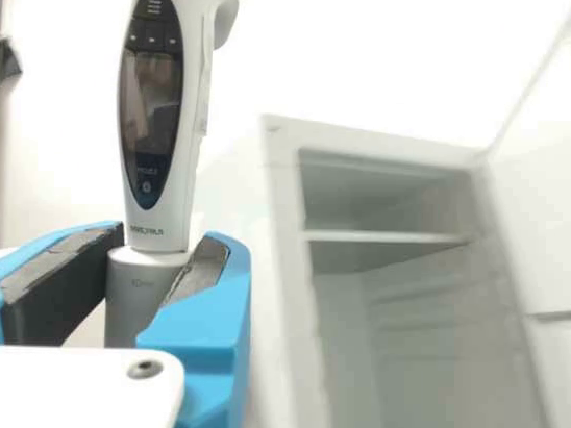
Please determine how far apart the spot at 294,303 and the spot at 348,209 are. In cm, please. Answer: 29.2
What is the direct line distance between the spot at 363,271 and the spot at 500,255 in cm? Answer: 22.7
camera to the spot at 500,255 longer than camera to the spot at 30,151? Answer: nope
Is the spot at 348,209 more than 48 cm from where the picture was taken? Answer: yep
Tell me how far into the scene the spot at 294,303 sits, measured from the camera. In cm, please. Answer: 40.5
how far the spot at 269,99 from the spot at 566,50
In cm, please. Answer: 60.6
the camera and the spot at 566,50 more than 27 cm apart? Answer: yep
